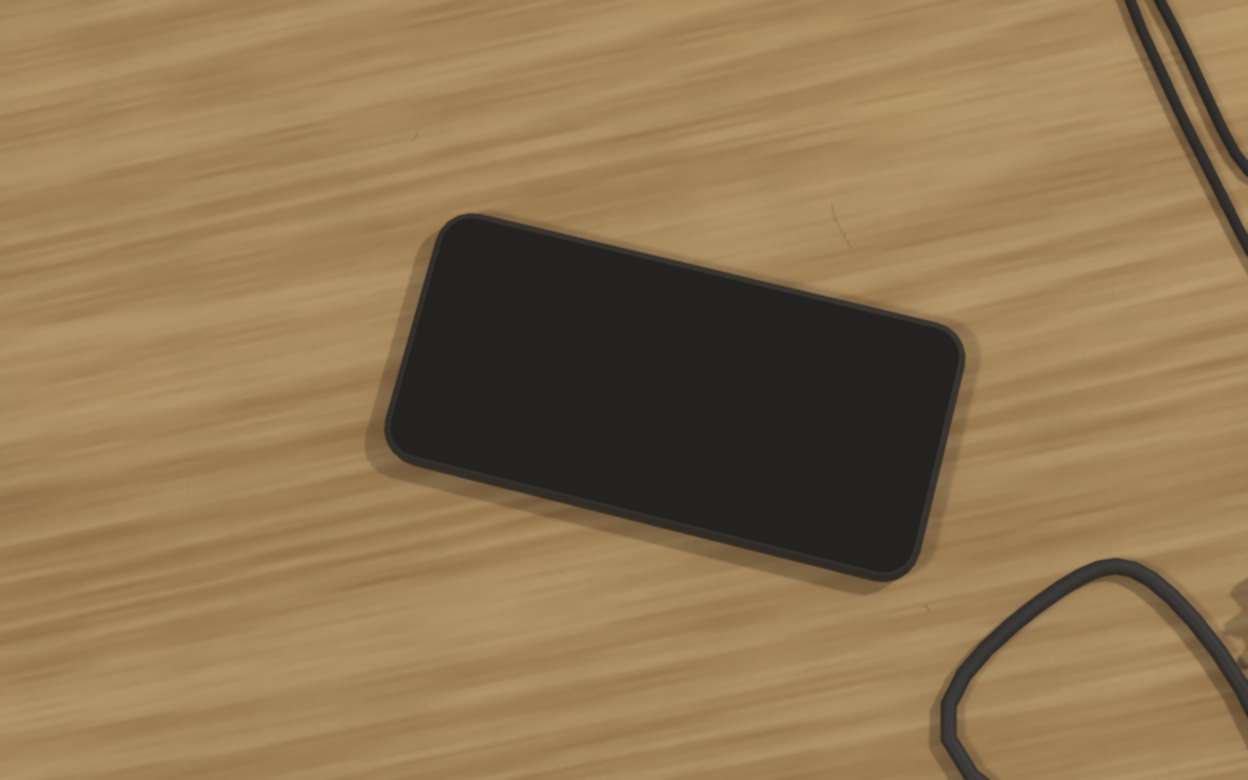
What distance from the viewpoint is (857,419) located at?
66.0 centimetres

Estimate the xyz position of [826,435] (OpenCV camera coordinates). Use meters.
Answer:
(0.057, 0.013, 0.660)

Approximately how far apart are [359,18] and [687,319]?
0.452ft

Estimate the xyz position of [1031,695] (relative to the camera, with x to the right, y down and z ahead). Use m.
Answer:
(0.113, 0.085, 0.651)

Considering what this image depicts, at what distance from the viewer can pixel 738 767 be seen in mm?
652

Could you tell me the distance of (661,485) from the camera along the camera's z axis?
66.0 centimetres

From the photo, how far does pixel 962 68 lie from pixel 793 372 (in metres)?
0.106

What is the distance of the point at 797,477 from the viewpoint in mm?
658

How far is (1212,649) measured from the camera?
2.119 feet

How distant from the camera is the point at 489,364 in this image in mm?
670

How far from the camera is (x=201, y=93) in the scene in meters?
0.700

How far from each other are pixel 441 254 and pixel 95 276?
105mm

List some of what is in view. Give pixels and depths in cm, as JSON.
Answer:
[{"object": "phone", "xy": [677, 396], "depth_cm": 66.5}]

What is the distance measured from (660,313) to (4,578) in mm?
205

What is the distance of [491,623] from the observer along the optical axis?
0.664 m
